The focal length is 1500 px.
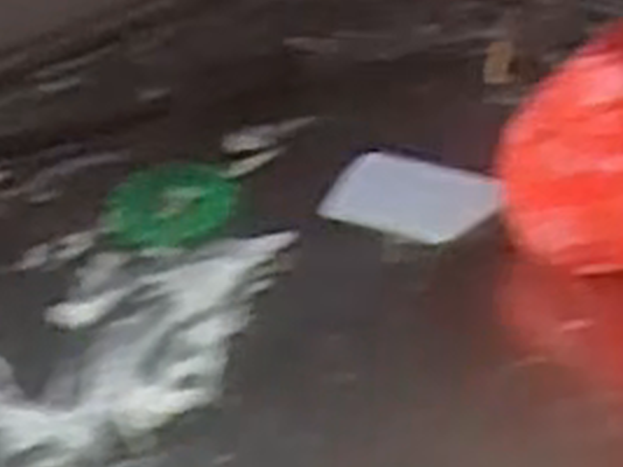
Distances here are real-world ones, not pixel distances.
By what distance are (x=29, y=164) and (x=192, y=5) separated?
316 mm

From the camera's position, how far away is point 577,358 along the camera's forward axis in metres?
1.03

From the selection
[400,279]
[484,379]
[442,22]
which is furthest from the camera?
[442,22]

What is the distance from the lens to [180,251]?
3.828 feet

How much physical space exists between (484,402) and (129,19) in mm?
735

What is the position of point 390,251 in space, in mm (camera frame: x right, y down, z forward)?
(60, 13, 1138)

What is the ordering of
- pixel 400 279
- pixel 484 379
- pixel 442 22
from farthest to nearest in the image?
pixel 442 22, pixel 400 279, pixel 484 379

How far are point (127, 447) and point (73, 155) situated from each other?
40.6cm

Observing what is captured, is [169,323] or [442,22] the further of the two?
[442,22]

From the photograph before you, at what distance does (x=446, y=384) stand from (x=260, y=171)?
13.50 inches

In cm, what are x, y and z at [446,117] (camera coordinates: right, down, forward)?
(11.7, -10.0, 131.3)

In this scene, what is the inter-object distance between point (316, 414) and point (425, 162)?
0.36 m

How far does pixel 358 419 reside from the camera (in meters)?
0.96

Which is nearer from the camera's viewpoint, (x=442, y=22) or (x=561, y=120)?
(x=561, y=120)

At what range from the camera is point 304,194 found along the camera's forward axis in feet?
4.02

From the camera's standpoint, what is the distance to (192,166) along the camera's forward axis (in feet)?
4.16

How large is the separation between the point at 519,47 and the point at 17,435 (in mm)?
634

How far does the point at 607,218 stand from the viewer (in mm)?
1050

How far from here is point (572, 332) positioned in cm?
106.4

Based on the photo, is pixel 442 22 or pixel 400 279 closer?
pixel 400 279

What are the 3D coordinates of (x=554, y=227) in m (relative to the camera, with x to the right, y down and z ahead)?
(0.171, -0.004, 1.074)

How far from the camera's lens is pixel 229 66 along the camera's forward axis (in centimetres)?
140.7

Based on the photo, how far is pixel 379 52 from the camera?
4.644 ft
